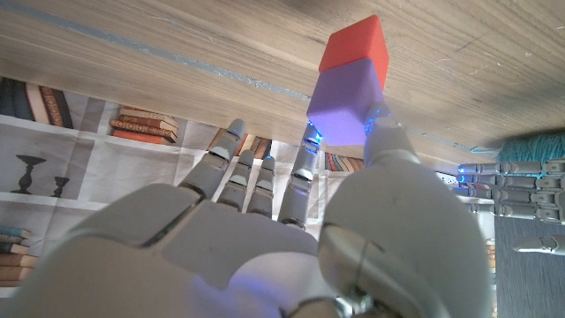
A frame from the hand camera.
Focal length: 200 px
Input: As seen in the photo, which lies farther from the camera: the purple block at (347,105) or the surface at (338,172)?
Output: the surface at (338,172)
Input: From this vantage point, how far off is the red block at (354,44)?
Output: 13.4 centimetres
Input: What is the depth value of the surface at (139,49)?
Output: 29.0 centimetres
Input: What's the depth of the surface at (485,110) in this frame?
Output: 34.7 centimetres
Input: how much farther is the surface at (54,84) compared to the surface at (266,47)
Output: 15.2 centimetres
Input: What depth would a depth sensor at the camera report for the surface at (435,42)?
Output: 22.9 centimetres
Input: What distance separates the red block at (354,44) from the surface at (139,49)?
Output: 31.5 centimetres
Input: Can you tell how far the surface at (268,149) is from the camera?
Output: 59.9 centimetres
